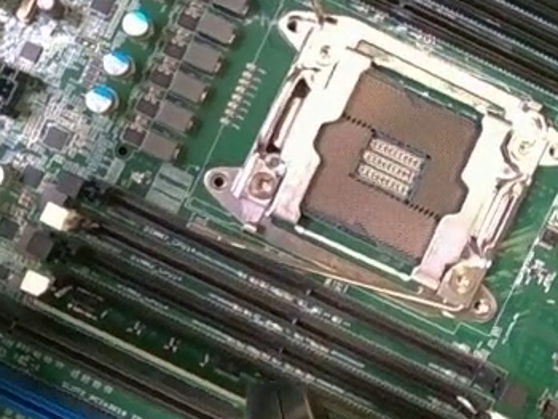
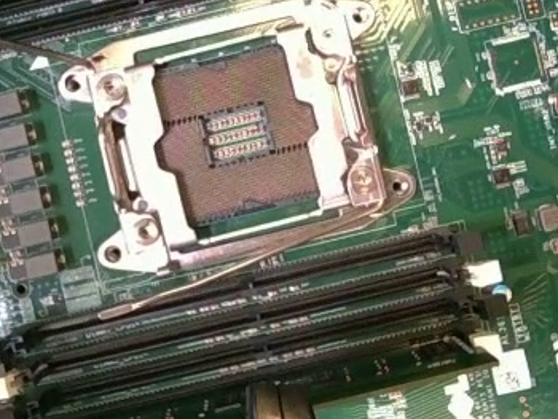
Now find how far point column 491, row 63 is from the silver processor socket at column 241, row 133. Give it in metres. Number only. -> 0.084
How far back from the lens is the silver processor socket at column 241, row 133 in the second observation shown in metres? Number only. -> 0.200
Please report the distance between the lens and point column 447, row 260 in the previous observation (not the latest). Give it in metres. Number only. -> 0.204
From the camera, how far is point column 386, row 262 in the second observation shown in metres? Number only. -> 0.206
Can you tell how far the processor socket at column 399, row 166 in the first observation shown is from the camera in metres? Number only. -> 0.208
